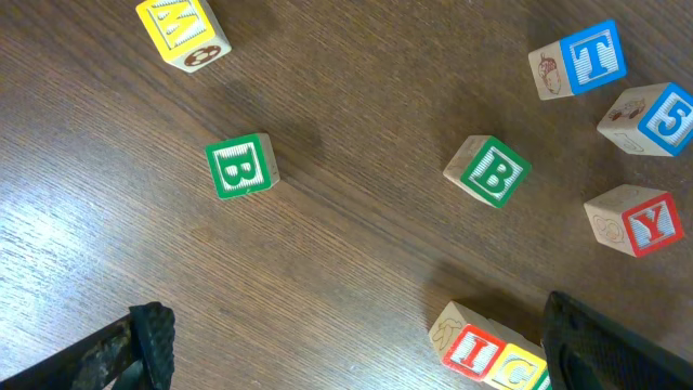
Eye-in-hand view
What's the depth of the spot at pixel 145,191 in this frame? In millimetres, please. roughly 220mm
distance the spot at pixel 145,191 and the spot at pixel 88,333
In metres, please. roughly 0.107m
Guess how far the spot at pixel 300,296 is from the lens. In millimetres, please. roughly 233mm
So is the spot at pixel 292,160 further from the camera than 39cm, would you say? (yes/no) no
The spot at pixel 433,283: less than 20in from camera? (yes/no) yes
